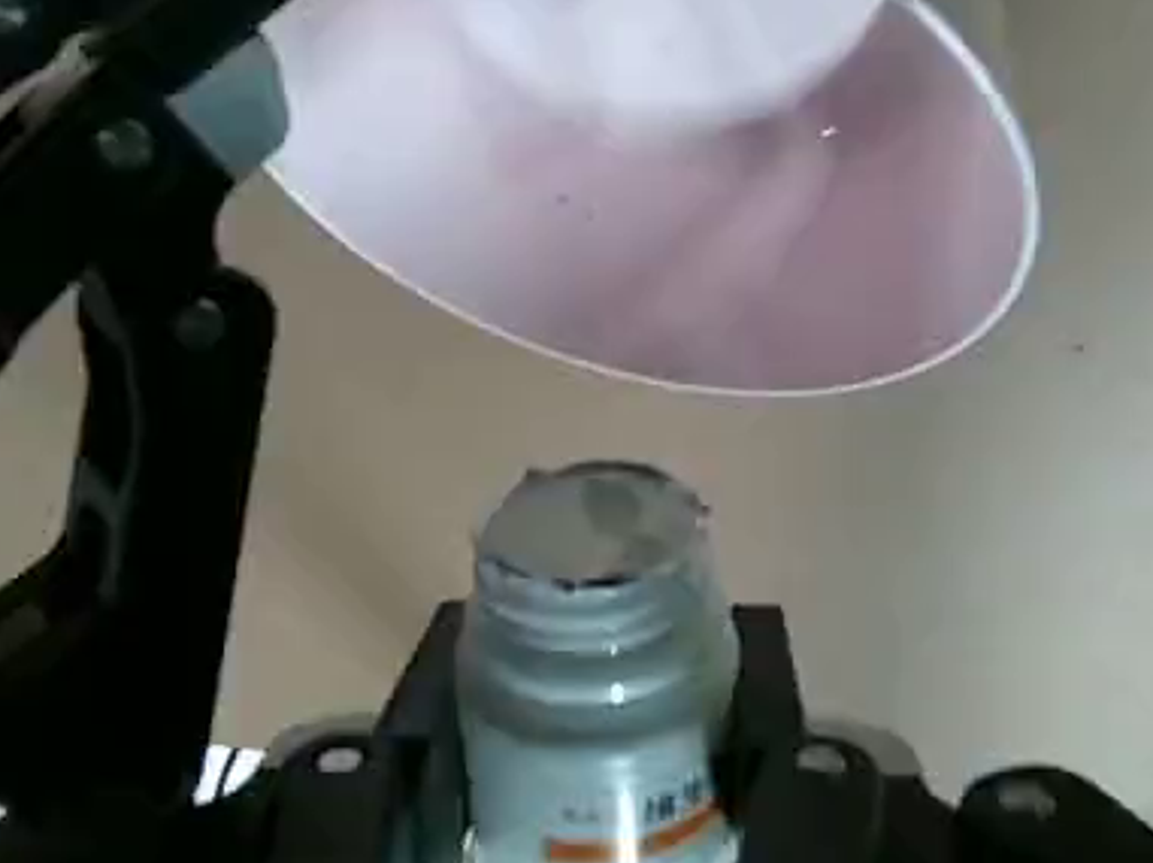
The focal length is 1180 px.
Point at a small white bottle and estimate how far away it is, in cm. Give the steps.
Location: (600, 649)
Edge pixels: (464, 726), (721, 726)
Size in the image = 721 - 464 = 257 px
Real size ≈ 2.8 cm
Distance = focal length · real size / size in the image = 1180 · 2.8 / 257 = 12.9 cm
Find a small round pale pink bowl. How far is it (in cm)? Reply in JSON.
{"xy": [655, 98], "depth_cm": 23.2}
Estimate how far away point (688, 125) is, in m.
0.233
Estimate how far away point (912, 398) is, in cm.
47.6
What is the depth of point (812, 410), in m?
0.484
